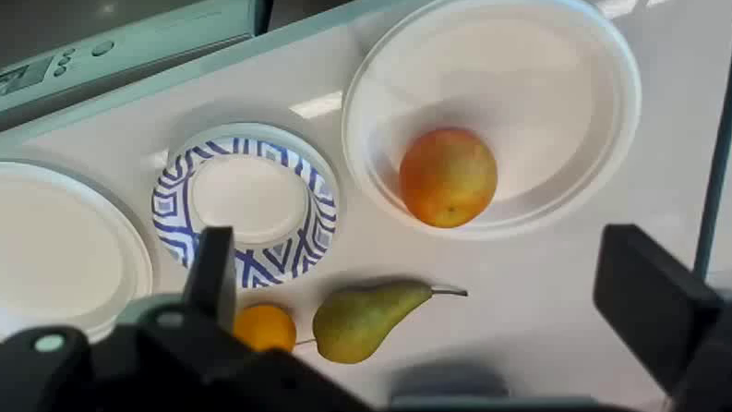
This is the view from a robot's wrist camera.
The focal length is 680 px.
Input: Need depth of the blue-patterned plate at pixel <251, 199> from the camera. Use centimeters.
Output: 58.0 centimeters
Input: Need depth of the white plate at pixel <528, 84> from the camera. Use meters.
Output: 0.527 meters
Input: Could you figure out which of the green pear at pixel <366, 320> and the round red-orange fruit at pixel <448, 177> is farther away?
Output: the green pear
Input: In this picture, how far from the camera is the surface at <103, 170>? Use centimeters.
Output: 55.9 centimeters
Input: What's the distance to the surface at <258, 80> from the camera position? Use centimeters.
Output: 51.7 centimeters
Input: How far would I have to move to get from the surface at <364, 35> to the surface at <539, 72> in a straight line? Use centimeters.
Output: 13.5 centimeters
